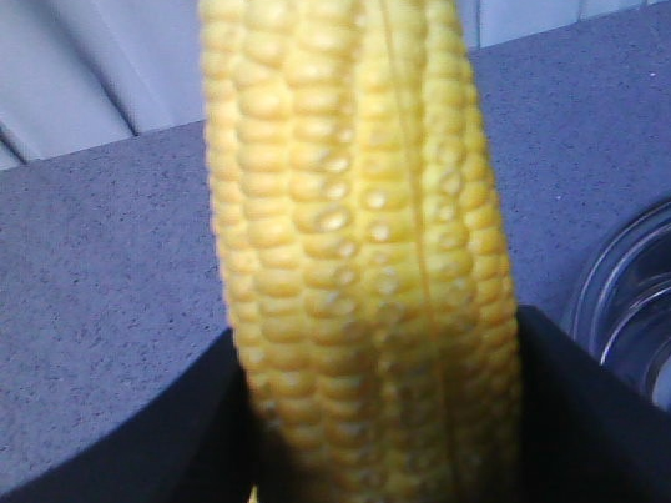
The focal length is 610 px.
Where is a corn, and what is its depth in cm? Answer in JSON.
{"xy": [362, 246], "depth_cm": 8.8}
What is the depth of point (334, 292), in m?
0.09
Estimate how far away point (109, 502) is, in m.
0.06
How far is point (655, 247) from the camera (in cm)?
36.2
